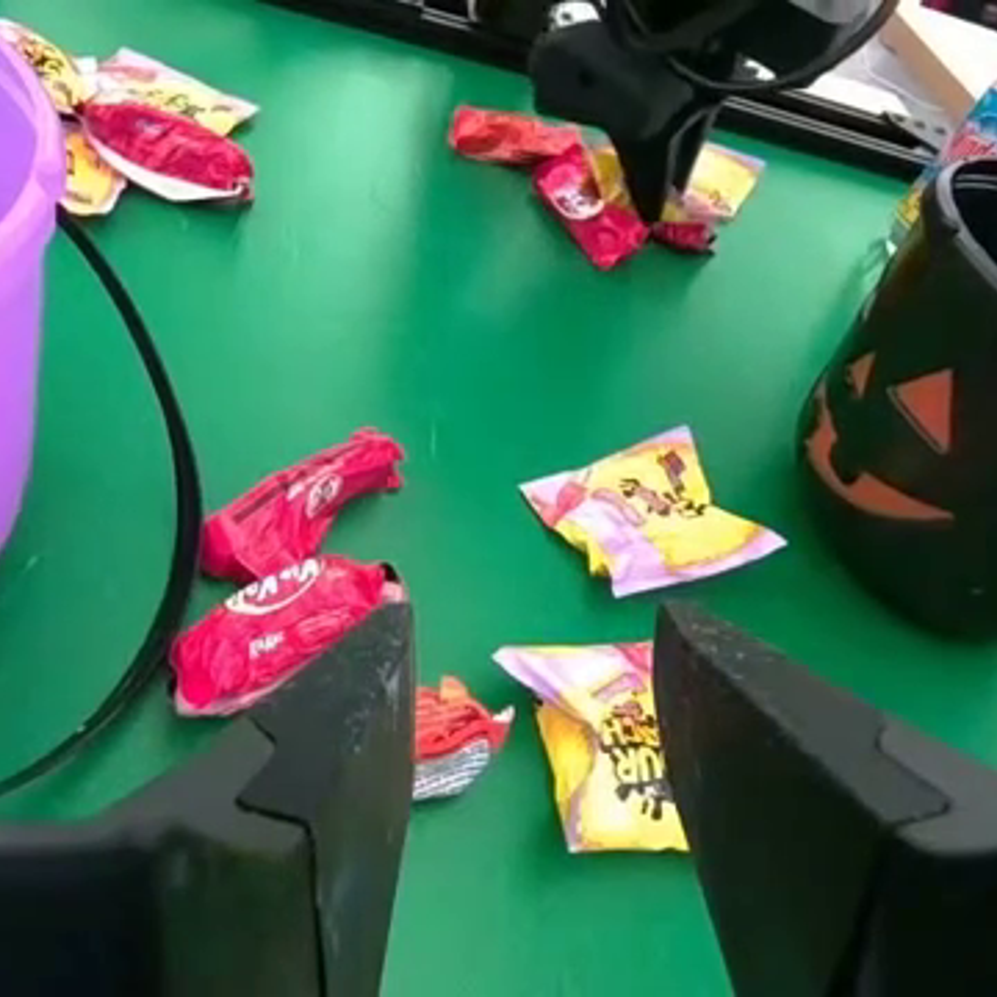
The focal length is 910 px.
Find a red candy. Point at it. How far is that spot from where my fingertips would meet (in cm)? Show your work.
Where the fingertips would meet: at (541, 649), depth ≈ 10.9 cm
Red candy: at (267, 530), depth ≈ 29.2 cm
Ahead = object depth - fingertip depth = 29.2 - 10.9 = 18.3 cm
Right of the fingertips ≈ -7.1 cm
Down from the fingertips ≈ -0.7 cm
Straight-line distance = √(ahead² + right² + down²) = √(18.3² + (-7.1)² + (-0.7)²) = 19.6 cm
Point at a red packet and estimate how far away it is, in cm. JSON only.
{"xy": [605, 225], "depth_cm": 47.9}
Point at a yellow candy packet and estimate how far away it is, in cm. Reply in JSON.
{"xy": [585, 679], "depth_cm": 28.6}
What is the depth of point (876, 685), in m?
0.342
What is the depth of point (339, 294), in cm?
40.5
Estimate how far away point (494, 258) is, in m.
0.459
